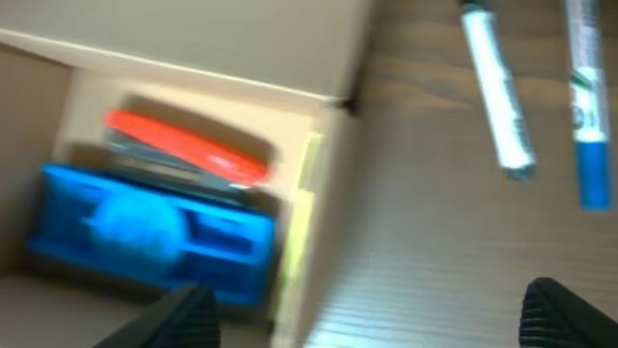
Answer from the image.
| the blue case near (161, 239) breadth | 5.2 centimeters. |
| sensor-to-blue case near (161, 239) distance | 30.2 centimeters. |
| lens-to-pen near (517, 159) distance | 30.3 centimeters. |
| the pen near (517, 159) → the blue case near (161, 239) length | 20.8 centimeters. |
